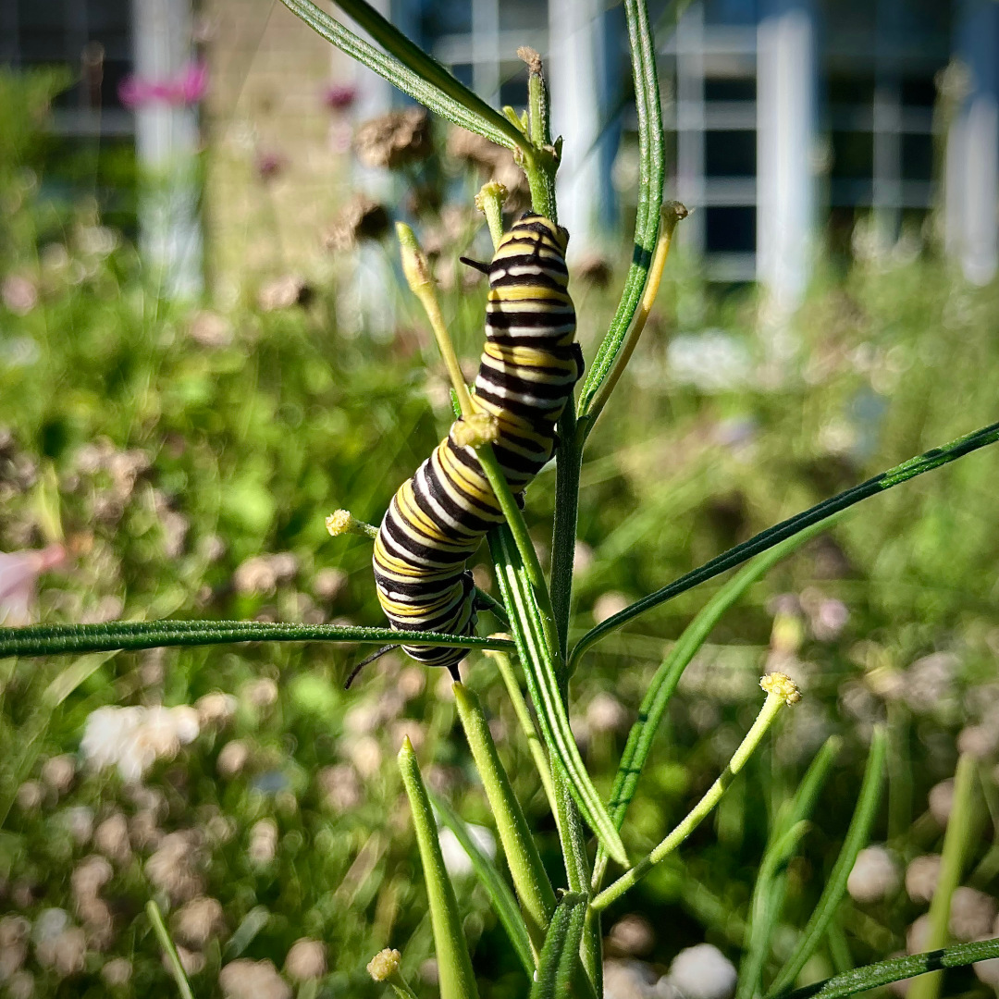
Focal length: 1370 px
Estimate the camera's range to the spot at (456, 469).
10.7 cm
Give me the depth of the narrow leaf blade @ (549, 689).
10.4 cm
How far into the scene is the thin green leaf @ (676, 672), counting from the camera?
12.3 cm
